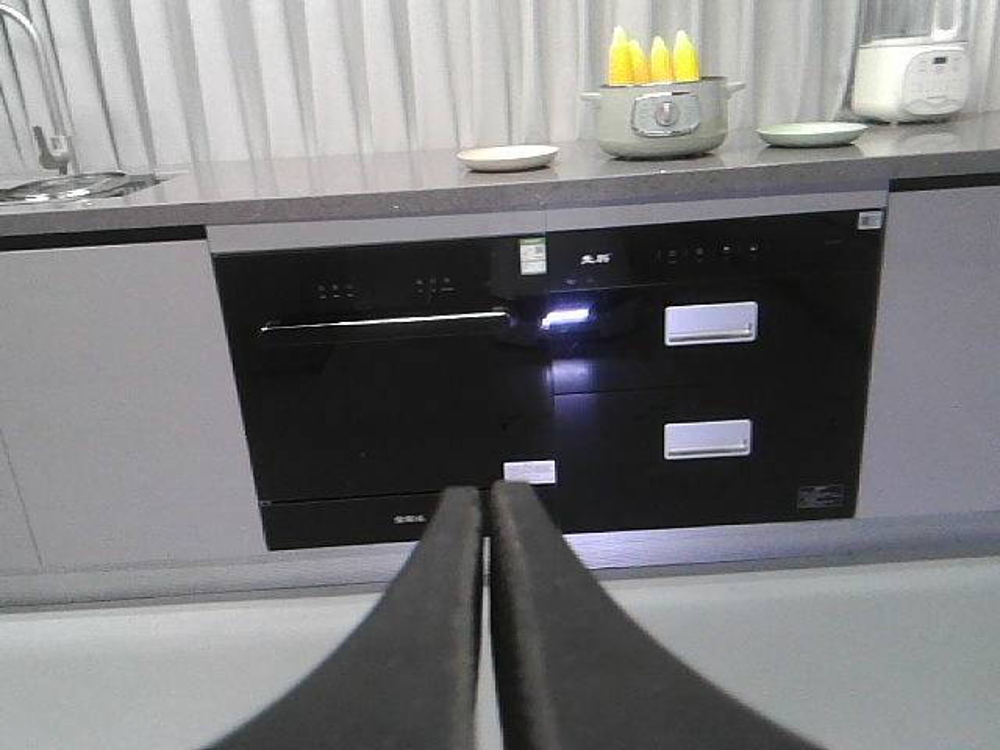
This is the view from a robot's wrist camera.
In the real world, how wide is the pot?
around 0.4 feet
So how long's the pot?
around 0.8 feet
The white plate at pixel (494, 157) is how far from the pot at pixel (647, 121)?
around 1.0 feet
